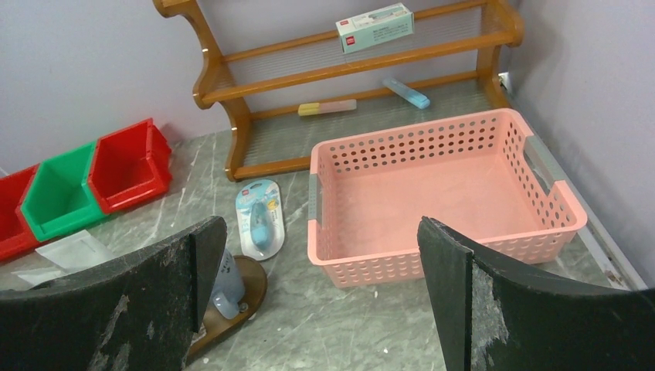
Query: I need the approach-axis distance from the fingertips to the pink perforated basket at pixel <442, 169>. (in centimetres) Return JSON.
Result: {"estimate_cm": 27.2}
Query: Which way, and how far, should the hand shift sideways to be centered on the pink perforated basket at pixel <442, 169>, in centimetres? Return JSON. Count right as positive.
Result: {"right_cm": 17.4}
